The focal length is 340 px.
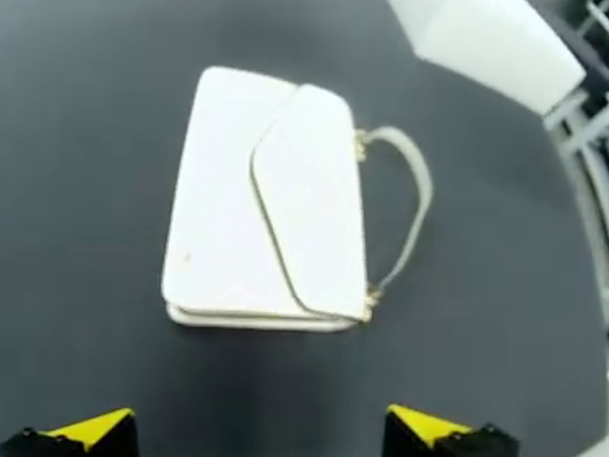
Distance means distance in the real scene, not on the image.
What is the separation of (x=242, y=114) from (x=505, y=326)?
0.325 metres

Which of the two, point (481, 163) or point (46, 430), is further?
point (481, 163)

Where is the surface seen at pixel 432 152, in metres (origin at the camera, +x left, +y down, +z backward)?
(-0.150, -0.092, -0.379)

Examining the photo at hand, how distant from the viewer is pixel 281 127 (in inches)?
9.86

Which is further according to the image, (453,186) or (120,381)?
(453,186)

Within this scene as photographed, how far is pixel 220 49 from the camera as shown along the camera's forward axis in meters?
0.364

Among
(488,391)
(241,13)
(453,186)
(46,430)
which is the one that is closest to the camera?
(46,430)

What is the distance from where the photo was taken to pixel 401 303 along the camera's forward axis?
0.287 meters

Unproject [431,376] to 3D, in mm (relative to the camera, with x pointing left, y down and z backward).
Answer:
(-114, 123, -268)

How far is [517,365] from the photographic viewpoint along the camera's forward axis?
0.987 feet

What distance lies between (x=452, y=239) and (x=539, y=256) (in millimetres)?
164

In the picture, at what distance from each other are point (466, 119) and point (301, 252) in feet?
1.200

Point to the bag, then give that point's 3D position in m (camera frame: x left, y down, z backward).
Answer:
(267, 200), at (0.024, -0.018, -0.220)

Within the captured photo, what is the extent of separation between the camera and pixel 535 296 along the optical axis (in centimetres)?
34.5

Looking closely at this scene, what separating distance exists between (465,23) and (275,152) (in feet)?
1.334

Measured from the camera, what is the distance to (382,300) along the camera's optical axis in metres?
0.283

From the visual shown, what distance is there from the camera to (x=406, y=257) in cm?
30.5

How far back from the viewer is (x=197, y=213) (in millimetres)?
207
